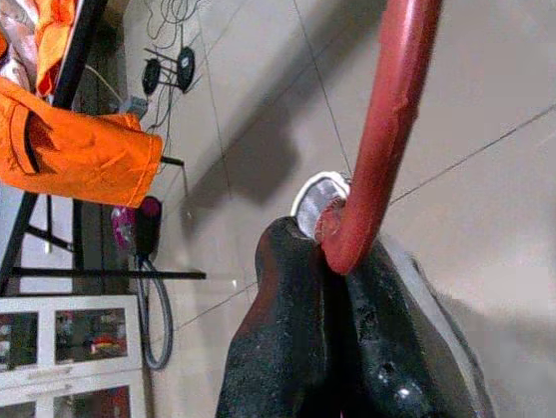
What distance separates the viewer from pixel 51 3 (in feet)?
2.104

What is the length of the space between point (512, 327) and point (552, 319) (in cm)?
7.2

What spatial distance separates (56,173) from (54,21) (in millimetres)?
270

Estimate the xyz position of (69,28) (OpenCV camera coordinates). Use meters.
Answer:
(-0.325, -0.281, 0.640)

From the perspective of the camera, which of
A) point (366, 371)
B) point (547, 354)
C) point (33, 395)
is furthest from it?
point (33, 395)

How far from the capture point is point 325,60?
1.150m

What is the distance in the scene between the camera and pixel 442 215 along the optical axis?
0.869m

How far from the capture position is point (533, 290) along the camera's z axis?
2.373 ft

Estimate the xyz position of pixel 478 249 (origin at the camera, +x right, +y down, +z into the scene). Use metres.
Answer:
(0.410, 0.083, 0.805)

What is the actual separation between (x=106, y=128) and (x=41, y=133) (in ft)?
0.356

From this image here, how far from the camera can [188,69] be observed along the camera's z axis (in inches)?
69.05

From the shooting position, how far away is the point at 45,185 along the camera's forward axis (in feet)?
2.653

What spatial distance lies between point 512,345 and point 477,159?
371 mm

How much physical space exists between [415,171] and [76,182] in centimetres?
72.8

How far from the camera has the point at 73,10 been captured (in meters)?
0.624

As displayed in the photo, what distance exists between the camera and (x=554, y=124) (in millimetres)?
714

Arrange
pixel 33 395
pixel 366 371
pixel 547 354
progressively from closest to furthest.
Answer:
pixel 366 371 → pixel 547 354 → pixel 33 395

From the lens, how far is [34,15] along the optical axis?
75.7 centimetres

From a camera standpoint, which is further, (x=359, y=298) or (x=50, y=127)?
(x=50, y=127)

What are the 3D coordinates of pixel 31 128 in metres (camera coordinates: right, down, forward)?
(-0.438, -0.143, 0.731)

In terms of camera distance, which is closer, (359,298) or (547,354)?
(359,298)

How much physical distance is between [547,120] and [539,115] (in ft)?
0.058
